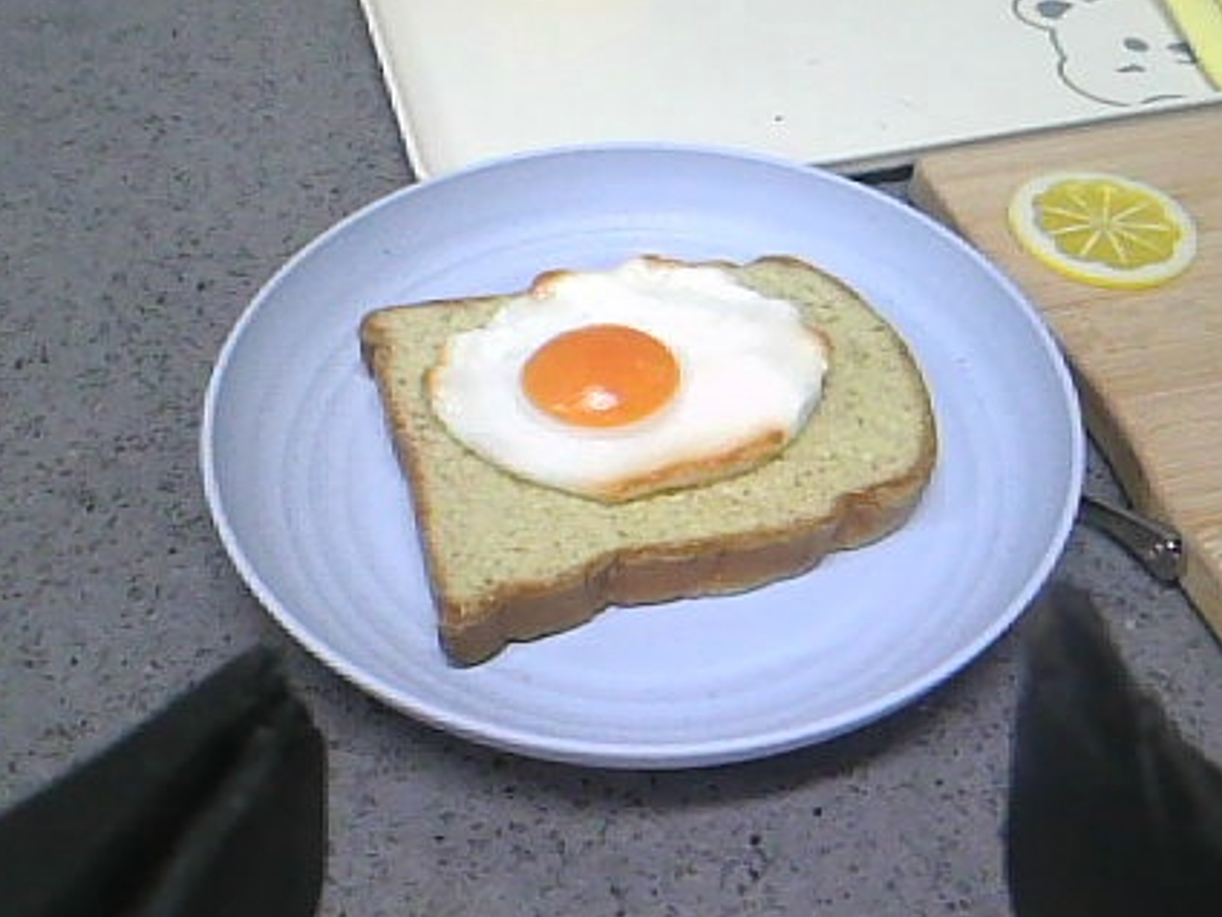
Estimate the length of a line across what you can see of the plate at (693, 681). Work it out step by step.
True size ≈ 21.6 cm
Edges: (203, 455), (1082, 455)
Apparent size = 1082 - 203 = 879 px
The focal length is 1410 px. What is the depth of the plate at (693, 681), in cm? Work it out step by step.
Distance = focal length × true size / apparent size = 1410 × 21.6 / 879 = 34.6 cm
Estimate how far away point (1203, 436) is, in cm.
39.8
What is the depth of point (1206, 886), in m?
0.085
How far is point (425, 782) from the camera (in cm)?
31.5
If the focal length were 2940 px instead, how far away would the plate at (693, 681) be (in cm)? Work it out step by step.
Distance = focal length × true size / apparent size = 2940 × 21.6 / 879 = 72.2 cm
